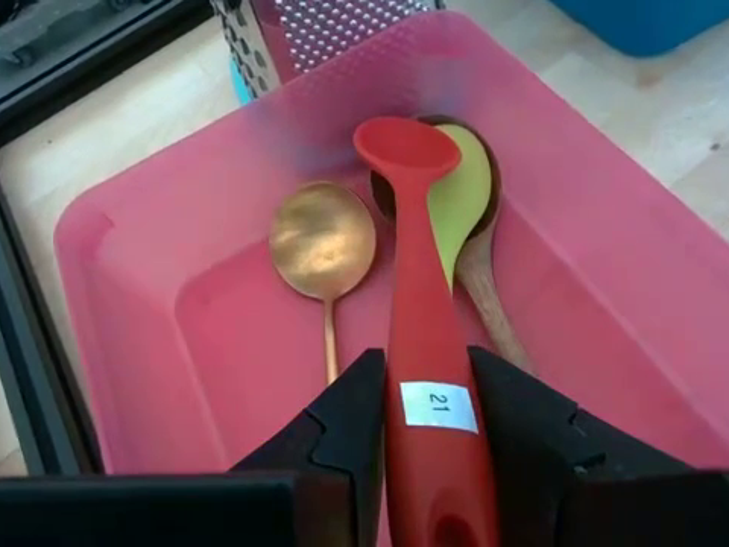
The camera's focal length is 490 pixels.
### Tell me the distance from the camera to the surface at (485, 262). Reply in plain English.
As far as I can tell, the surface at (485, 262) is 214 millimetres from the camera.

### Quick one: the surface at (514, 60) or the surface at (635, 35), which is farther out from the camera? Reply in plain English.
Of the surface at (635, 35) and the surface at (514, 60), the one with the larger depth is the surface at (635, 35).

### How far off is the surface at (73, 404) from whoever took this picture? Reply in plain English.
The camera's distance to the surface at (73, 404) comes out to 236 millimetres.

### Range to the surface at (126, 140)? Reply in plain English.
The camera is separated from the surface at (126, 140) by 322 millimetres.

### How far back from the lens is the surface at (66, 409)? Reply in plain English.
The photo places the surface at (66, 409) at a depth of 228 millimetres.

### Distance of the surface at (316, 170) from the lens? Reply in plain English.
The distance from the camera to the surface at (316, 170) is 239 millimetres.

### Determine the distance from the surface at (514, 60) to the surface at (316, 170). Reply in plain English.
The actual distance between the surface at (514, 60) and the surface at (316, 170) is close to 101 millimetres.

### Say how far the surface at (73, 404) is from the surface at (126, 140). Reply in plain English.
The surface at (126, 140) lies at a distance from the surface at (73, 404) of about 173 millimetres.

